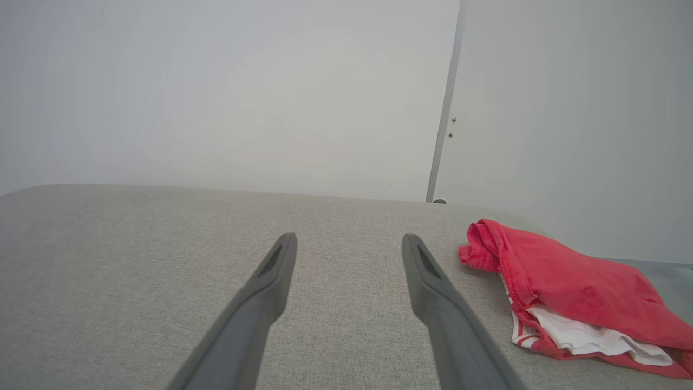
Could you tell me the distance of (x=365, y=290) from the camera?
0.277 metres

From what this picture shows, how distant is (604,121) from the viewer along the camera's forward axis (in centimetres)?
65.1

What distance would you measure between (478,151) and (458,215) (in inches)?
14.33

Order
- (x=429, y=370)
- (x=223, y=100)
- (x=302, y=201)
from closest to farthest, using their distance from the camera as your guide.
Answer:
(x=429, y=370), (x=302, y=201), (x=223, y=100)

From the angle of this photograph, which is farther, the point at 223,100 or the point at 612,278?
the point at 223,100

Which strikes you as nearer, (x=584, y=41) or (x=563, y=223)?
(x=584, y=41)

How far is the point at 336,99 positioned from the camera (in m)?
0.619

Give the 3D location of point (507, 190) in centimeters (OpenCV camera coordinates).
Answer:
(46.8, -1.0, 76.2)

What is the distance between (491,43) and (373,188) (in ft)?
1.421

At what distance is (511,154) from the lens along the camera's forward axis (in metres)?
0.721

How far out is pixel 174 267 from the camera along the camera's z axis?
0.971 feet

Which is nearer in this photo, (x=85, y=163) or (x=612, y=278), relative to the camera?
(x=612, y=278)

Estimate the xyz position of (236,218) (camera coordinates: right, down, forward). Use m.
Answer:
(-0.161, 0.035, 0.396)

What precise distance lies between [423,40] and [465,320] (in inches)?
23.73

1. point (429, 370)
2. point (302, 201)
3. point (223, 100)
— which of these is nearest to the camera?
point (429, 370)

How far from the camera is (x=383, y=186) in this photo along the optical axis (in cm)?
69.7

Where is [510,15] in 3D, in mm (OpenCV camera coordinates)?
(366, -396, 572)

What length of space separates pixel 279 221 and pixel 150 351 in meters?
0.206

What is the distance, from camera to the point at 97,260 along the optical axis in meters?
0.304

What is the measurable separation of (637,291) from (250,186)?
2.402 feet

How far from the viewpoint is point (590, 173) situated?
2.322ft

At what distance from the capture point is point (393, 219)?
417mm

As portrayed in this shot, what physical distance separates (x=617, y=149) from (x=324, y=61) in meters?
0.790
